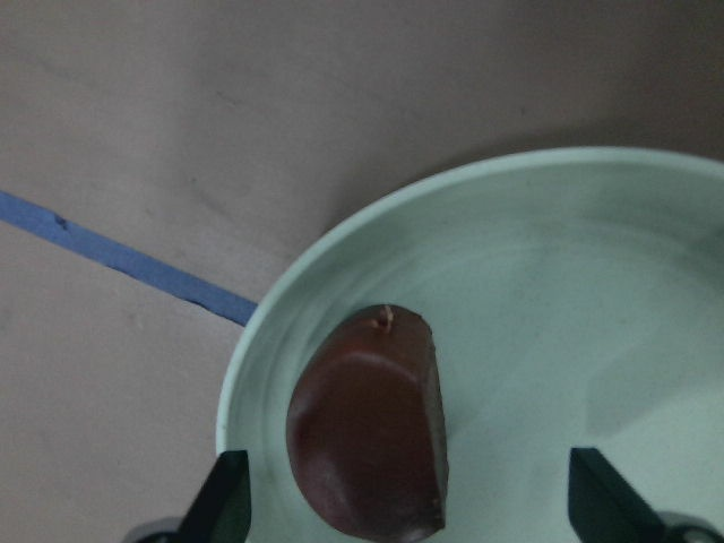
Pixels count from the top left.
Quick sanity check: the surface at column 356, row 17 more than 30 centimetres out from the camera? No.
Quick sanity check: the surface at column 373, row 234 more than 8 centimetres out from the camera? Yes.
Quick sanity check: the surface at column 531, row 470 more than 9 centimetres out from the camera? Yes.
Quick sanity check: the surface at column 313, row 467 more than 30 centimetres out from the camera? No.
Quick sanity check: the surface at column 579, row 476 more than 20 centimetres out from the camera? No.
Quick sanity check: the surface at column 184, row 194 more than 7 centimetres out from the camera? Yes.
